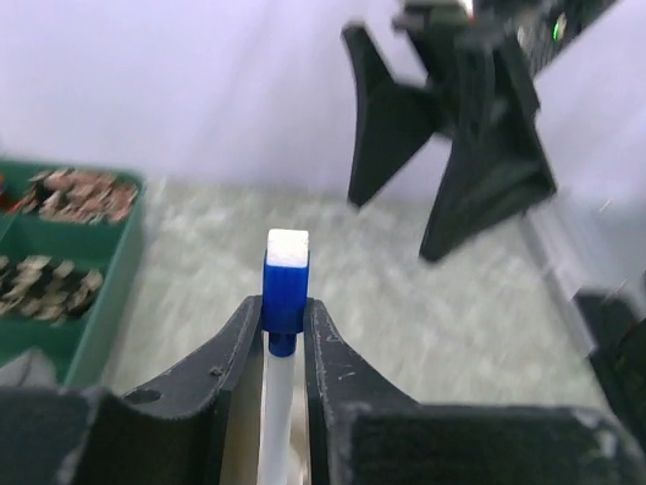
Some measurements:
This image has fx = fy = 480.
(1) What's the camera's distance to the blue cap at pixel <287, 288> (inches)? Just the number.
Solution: 5.3
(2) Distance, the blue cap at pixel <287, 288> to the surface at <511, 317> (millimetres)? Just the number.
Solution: 466
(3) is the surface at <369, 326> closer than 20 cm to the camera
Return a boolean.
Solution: False
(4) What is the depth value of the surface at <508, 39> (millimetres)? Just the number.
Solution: 211
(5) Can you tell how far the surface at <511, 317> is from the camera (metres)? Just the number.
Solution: 0.539
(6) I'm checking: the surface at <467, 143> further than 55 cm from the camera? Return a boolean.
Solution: False
